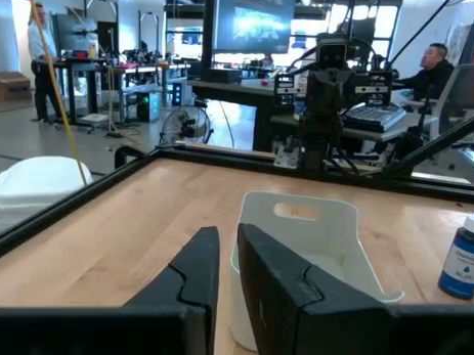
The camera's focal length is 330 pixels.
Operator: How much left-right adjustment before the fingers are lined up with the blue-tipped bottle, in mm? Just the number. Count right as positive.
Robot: 290
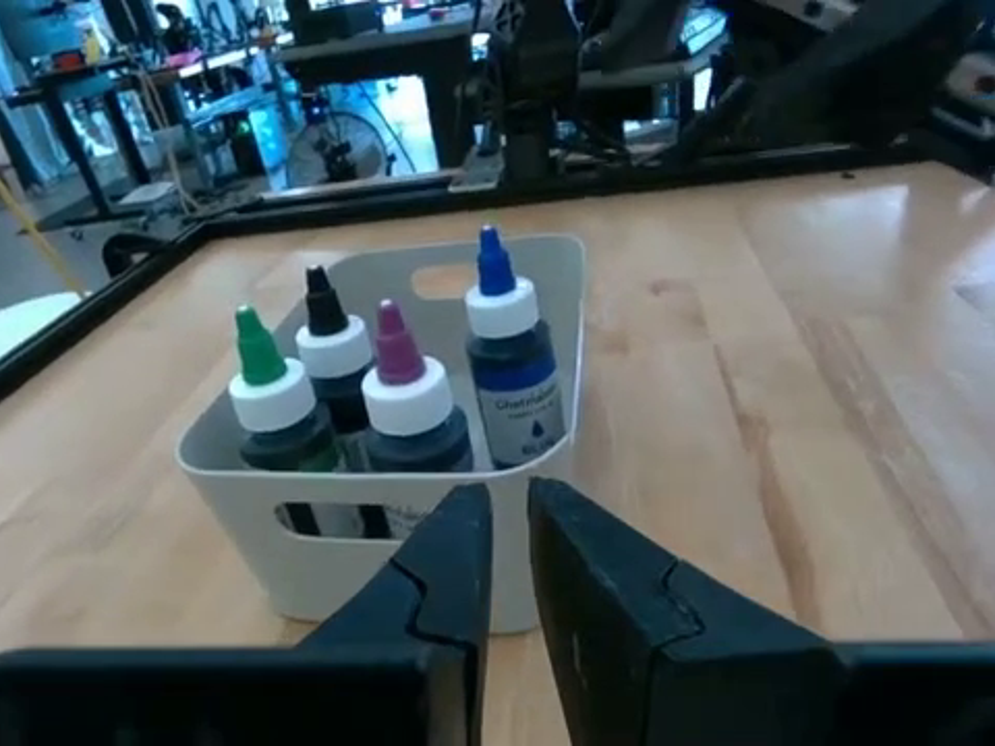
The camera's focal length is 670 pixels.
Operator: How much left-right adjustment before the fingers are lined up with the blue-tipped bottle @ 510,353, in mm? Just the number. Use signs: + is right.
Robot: 17
